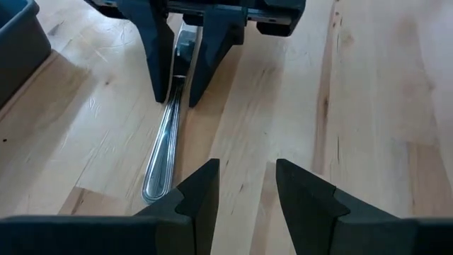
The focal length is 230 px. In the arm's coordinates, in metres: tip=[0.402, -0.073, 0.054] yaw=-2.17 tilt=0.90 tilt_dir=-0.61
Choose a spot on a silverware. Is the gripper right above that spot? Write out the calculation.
Silverware: at (158, 180)
Spot straight below the gripper: (241, 200)
Offset right in the picture ≈ -0.059 m
Offset up in the picture ≈ 0.013 m
Picture right, in the arm's axes = (cos(yaw), sin(yaw)) = (cos(-2.17), sin(-2.17)) = (-0.564, -0.826)
Picture up, in the arm's axes = (-sin(yaw), cos(yaw)) = (0.826, -0.564)
Move = offset right × picture right + offset up × picture up = -0.059 × (-0.564, -0.826) + 0.013 × (0.826, -0.564) = (0.044, 0.041) m
Goal = tip + move = (0.402, -0.073) + (0.044, 0.041) = (0.446, -0.032) m
Distance to move = √(0.044² + 0.041²) = 0.060 m
Lined up (within 0.02 m)? 0.060 ≥ 0.02, so no
